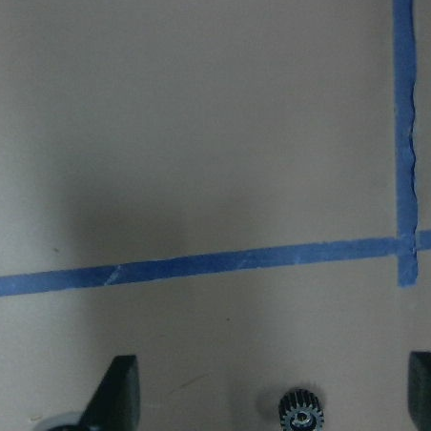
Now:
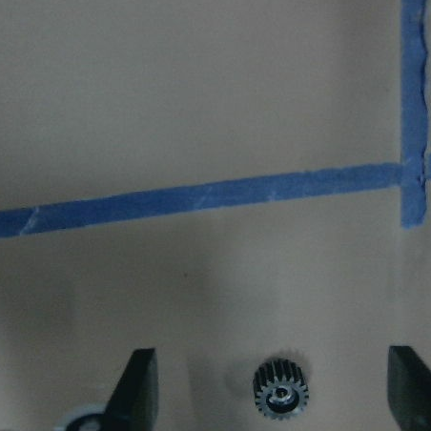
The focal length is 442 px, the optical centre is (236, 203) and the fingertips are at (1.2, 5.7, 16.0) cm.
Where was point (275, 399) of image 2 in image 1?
[296, 422]
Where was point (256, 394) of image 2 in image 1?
[281, 417]
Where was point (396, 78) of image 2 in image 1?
[392, 176]
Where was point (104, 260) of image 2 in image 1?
[166, 306]
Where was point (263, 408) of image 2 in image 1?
[287, 429]
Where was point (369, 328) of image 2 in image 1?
[374, 366]
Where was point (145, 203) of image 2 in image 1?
[199, 264]
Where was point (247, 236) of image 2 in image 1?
[277, 291]
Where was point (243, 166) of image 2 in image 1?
[275, 237]
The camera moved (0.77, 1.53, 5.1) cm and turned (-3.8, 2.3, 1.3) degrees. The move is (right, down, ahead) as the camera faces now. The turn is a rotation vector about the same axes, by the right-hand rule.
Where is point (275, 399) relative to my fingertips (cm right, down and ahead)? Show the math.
In image 1: (296, 422)
Lens distortion: small
Corrected for the turn = (296, 422) rotated by (3.8, -2.3, -1.3) degrees = (281, 385)
Disparity in y = 385 - 399 = -14 px
Pixels from centre = 385 - 203 = 182 px
Depth = (focal length * move down - pixels from centre * move ahead) / disparity = (442 * 1.53 - 182 * 5.1) / (-14) = (676.26 - 928.2) / (-14) = -251.94 / (-14) = 18.0 cm
Right of the camera = (x - centre x) * depth / focal length = (275 - 236) * 18.0 / 442 = 1.6 cm
Down from the camera = (y - centre y) * depth / focal length = (399 - 203) * 18.0 / 442 = 8.0 cm
From the fingertips = (right, down, depth) - fingertips = (1.6, 8.0, 18.0) - (1.2, 5.7, 16.0) = (0.4, 2.3, 2.0) cm
Is that point where the fingertips would close? no
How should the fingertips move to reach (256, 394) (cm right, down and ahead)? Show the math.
In image 1: (281, 417)
Lens distortion: small, but the parallax is too slight for a reliable depth
Depth ≈ 17.7 cm
Right of the camera = (x - centre x) * depth / focal length = (256 - 236) * 17.7 / 442 = 0.8 cm
Down from the camera = (y - centre y) * depth / focal length = (394 - 203) * 17.7 / 442 = 7.6 cm
From the fingertips = (right, down, depth) - fingertips = (0.8, 7.6, 17.7) - (1.2, 5.7, 16.0) = (-0.4, 1.9, 1.7) cm
Is that point where the fingertips would close? no
